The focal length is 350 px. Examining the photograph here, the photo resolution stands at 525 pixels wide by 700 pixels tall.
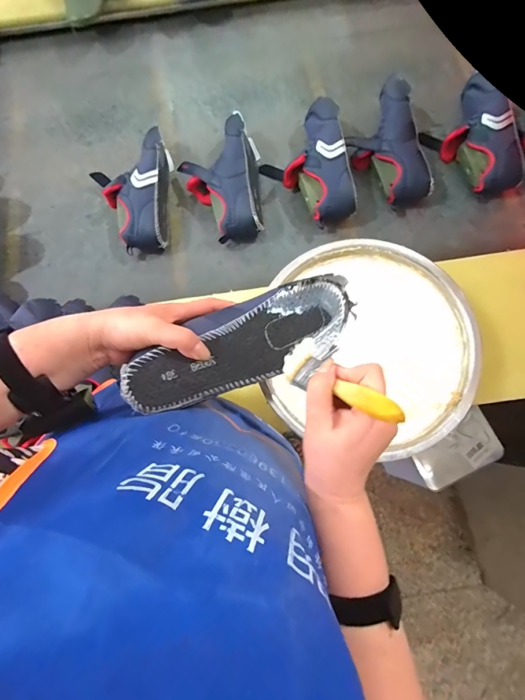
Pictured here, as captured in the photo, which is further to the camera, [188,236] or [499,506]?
[499,506]

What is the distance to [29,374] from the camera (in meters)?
0.318

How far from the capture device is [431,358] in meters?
0.559

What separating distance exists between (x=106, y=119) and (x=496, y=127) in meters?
0.837

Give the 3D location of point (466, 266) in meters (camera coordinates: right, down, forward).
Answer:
(0.384, -0.156, 0.654)

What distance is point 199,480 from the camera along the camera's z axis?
0.238 m

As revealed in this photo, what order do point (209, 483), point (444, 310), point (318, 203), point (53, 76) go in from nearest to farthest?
point (209, 483) < point (444, 310) < point (318, 203) < point (53, 76)

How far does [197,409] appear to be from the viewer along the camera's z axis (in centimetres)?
37.3

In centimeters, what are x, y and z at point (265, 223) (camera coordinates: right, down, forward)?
(0.7, -26.9, 73.8)

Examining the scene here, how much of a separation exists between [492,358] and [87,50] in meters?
1.147

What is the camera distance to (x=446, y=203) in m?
0.752

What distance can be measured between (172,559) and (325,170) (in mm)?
696

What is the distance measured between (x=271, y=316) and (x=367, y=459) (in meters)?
0.166

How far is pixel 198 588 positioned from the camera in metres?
0.166

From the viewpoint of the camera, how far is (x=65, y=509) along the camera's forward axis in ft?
0.606

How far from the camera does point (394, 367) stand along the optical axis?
575 millimetres

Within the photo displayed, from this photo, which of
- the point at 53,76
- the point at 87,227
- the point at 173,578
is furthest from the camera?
the point at 53,76

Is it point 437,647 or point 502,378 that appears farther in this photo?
point 437,647

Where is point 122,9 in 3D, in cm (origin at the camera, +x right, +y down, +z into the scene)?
(-33.4, -81.0, 82.9)

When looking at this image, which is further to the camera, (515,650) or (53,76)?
(515,650)

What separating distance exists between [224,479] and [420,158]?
2.381ft

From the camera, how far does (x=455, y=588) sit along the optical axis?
1223 millimetres

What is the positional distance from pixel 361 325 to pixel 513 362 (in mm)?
282
